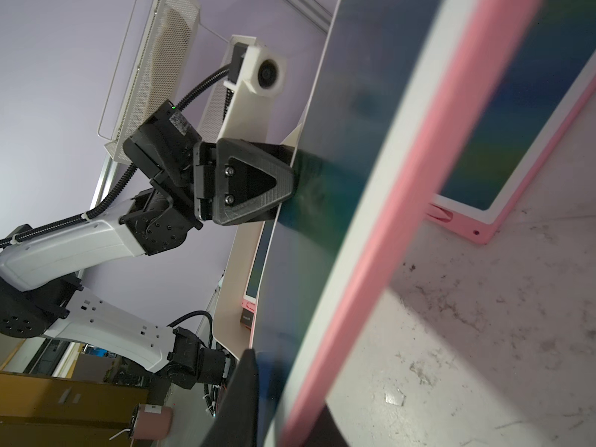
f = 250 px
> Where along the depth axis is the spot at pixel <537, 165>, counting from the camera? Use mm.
About 212 millimeters.
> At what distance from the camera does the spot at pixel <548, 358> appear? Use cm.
About 17.6 centimeters.
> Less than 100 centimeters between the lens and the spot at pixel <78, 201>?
Yes.
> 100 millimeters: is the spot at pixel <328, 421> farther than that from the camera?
No.
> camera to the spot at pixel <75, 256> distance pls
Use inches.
About 12.0 inches.
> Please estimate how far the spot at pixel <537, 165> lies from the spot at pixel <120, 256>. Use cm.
About 44.1 centimeters.
